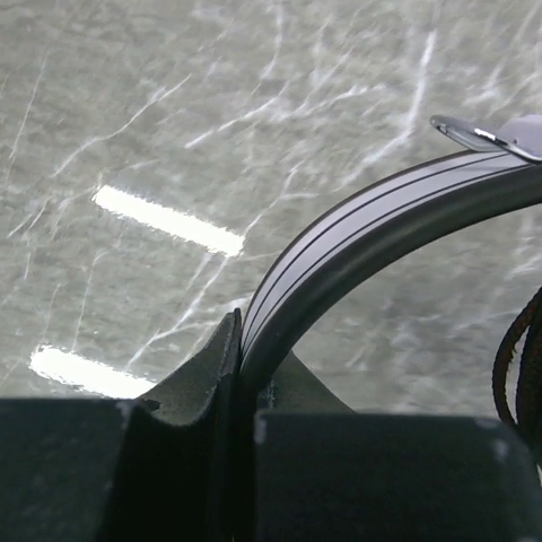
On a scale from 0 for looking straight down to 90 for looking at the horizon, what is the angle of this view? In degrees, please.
6
